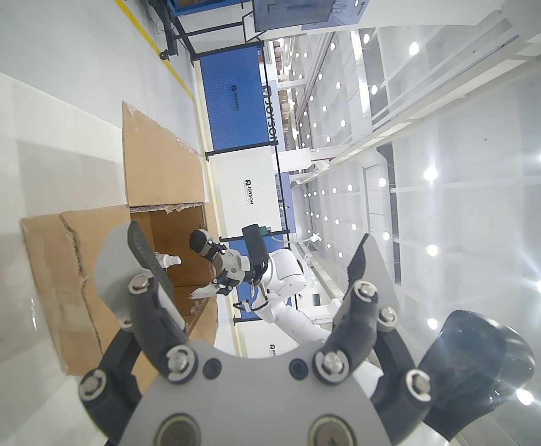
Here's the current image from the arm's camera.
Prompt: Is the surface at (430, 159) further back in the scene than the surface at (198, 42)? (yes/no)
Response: yes

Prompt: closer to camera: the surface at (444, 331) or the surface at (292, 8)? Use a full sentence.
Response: Of the surface at (444, 331) and the surface at (292, 8), nearest the camera position is the surface at (444, 331).

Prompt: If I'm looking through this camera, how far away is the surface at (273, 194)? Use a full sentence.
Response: The z-distance from the camera to the surface at (273, 194) is 314 cm.

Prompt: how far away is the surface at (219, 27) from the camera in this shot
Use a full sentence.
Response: The surface at (219, 27) has a depth from the camera of 235 cm.

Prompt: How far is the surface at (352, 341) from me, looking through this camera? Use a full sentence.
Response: The camera sees the surface at (352, 341) at a depth of 6 cm.

